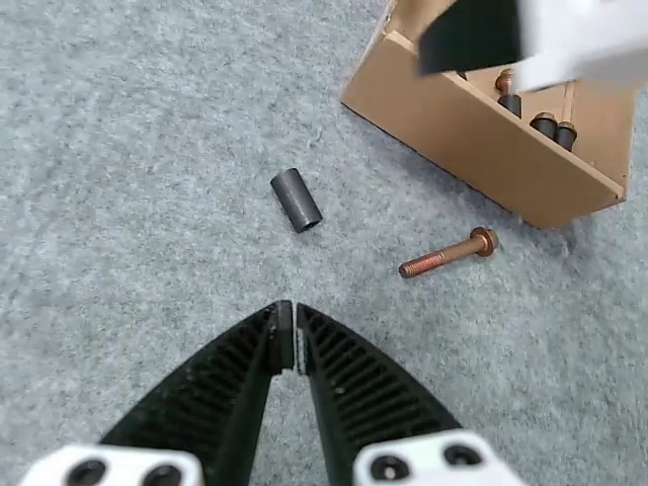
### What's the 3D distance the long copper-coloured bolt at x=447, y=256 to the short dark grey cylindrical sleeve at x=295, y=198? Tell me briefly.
Looks like 10.0 centimetres.

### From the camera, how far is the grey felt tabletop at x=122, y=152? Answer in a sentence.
The camera is 24.7 centimetres from the grey felt tabletop at x=122, y=152.

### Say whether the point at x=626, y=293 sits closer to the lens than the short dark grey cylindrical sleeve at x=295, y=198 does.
Nope.

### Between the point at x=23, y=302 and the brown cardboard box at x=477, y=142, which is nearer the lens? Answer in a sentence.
The point at x=23, y=302 is closer to the camera.

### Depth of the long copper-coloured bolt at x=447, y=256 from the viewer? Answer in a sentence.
It's roughly 27.8 centimetres from the lens.

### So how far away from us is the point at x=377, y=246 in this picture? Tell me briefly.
Maybe 27.6 centimetres.

